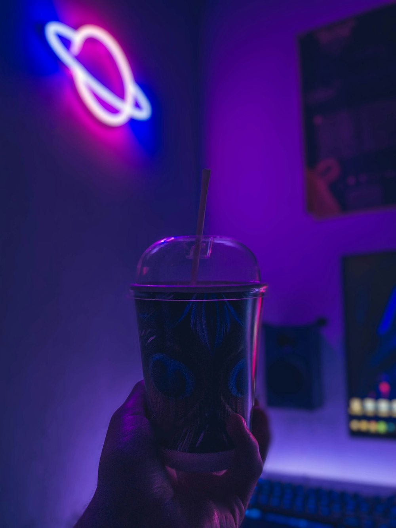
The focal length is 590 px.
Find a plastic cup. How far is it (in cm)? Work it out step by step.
Pixel: (198, 345)
Opposite edges: (194, 236), (196, 470)
Apparent size = √((196 - 194)² + (470 - 236)²) = 234 px
Actual size ≈ 16.1 cm
Depth = focal length × actual size / apparent size = 590 × 16.1 / 234 = 40.6 cm
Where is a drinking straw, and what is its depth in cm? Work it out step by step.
Pixel: (200, 224)
Opposite edges: (192, 283), (206, 168)
Apparent size = √((206 - 192)² + (283 - 168)²) = 116 px
Actual size ≈ 8.1 cm
Depth = focal length × actual size / apparent size = 590 × 8.1 / 116 = 41.2 cm
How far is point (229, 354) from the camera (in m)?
0.402
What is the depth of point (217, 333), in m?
0.397
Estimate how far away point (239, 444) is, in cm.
41.0
